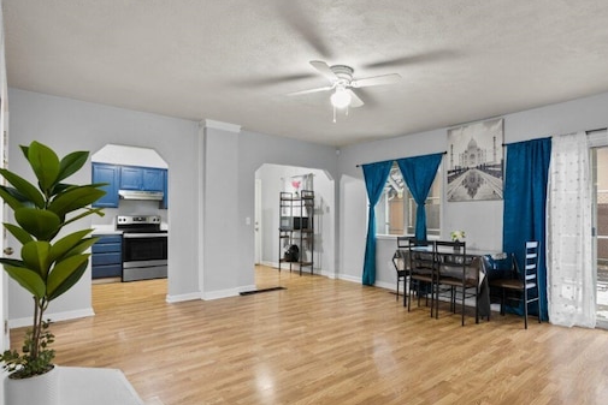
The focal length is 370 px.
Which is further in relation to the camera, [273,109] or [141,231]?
[141,231]

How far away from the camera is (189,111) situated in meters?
5.22

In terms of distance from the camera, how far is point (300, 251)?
788cm

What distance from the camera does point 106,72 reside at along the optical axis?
394 cm

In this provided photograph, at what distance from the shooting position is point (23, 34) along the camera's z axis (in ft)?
10.5

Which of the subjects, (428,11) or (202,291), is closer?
(428,11)

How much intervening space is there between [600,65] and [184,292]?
5.60m

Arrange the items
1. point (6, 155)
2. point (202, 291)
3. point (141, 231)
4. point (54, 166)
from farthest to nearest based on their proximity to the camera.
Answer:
point (141, 231) → point (202, 291) → point (6, 155) → point (54, 166)

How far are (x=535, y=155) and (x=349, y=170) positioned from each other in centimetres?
344

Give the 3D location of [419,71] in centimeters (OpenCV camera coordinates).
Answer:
(112, -125, 355)

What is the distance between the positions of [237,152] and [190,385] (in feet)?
12.9

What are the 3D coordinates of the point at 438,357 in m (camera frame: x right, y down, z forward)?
(1.20, 1.38, 3.11)

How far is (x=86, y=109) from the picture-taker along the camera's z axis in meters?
4.95

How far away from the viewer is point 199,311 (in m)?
4.85

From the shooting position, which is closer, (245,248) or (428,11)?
(428,11)

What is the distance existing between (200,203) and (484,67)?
13.7 feet

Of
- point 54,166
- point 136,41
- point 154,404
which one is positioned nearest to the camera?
point 54,166

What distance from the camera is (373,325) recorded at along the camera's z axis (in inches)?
162

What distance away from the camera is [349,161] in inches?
285

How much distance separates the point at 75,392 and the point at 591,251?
4.83 metres

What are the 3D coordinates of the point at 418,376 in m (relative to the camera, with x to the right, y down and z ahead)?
(0.89, 1.36, 2.74)

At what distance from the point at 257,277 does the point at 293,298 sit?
2.22m

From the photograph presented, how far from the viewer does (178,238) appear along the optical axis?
5534mm
